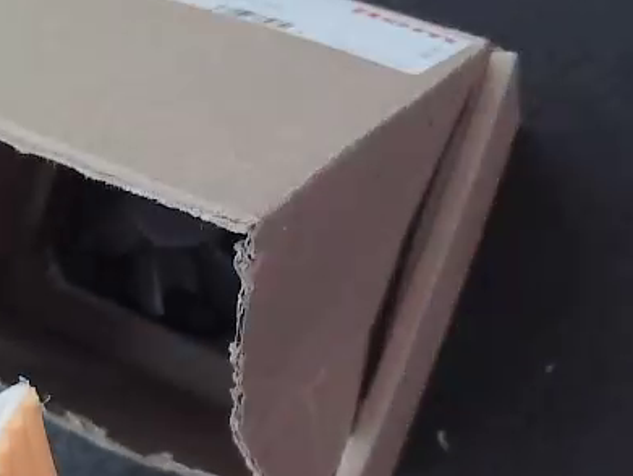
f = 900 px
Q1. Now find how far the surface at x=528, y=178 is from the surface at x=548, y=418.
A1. 3.2 in

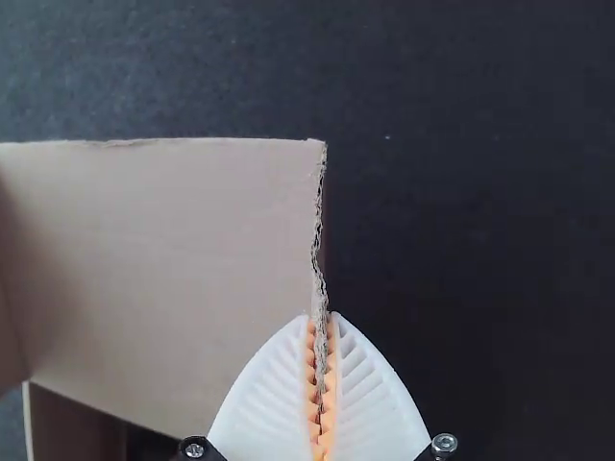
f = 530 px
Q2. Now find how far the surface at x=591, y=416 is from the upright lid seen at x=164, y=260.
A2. 9.1 in

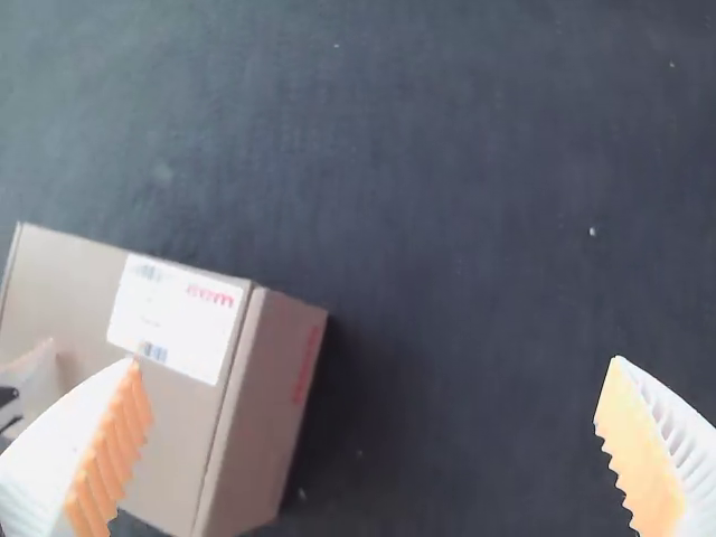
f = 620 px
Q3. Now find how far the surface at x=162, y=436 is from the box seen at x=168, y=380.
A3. 1.0 in

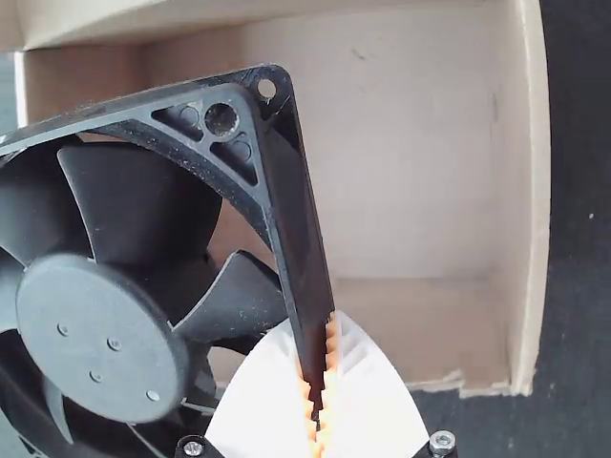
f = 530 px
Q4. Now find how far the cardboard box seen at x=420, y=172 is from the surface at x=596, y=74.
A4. 3.8 in

